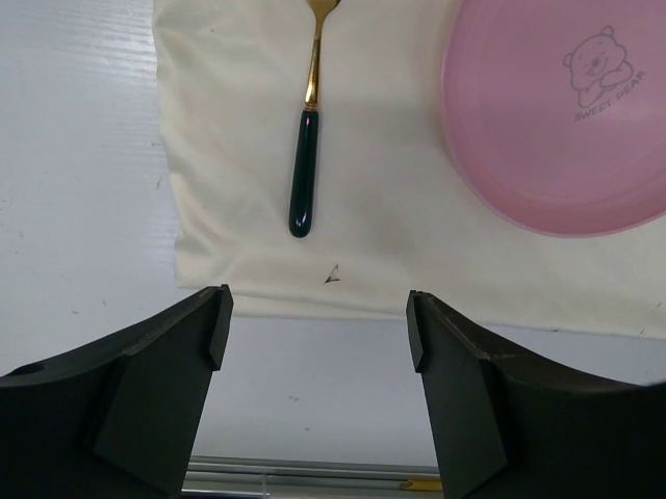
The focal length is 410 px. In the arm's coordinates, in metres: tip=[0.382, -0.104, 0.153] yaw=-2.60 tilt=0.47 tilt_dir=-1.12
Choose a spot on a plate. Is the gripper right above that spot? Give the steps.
Plate: pixel (562, 114)
Where the gripper would land: (316, 196)
Gap right in the image ≈ 0.154 m
Gap up in the image ≈ 0.053 m
Image right, in the arm's axes = (cos(yaw), sin(yaw)) = (cos(-2.60), sin(-2.60)) = (-0.857, -0.516)
Image up, in the arm's axes = (-sin(yaw), cos(yaw)) = (0.516, -0.857)
Move = gap right × image right + gap up × image up = 0.154 × (-0.857, -0.516) + 0.053 × (0.516, -0.857) = (-0.105, -0.125) m
New position = tip + move = (0.382, -0.104) + (-0.105, -0.125) = (0.277, -0.229) m
Distance to move = √((-0.105)² + (-0.125)²) = 0.163 m
Lined up (within 0.02 m)? 0.163 ≥ 0.02, so no
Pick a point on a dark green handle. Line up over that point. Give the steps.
Dark green handle: pixel (305, 187)
Where the gripper would land: (316, 196)
Gap right in the image ≈ -0.007 m
Gap up in the image ≈ 0.008 m
Image right, in the arm's axes = (cos(yaw), sin(yaw)) = (cos(-2.60), sin(-2.60)) = (-0.857, -0.516)
Image up, in the arm's axes = (-sin(yaw), cos(yaw)) = (0.516, -0.857)
Move = gap right × image right + gap up × image up = -0.007 × (-0.857, -0.516) + 0.008 × (0.516, -0.857) = (0.010, -0.003) m
New position = tip + move = (0.382, -0.104) + (0.010, -0.003) = (0.392, -0.107) m
Distance to move = √(0.010² + (-0.003)²) = 0.010 m
Already lined up (within 0.02 m)? 0.010 < 0.02, so yes
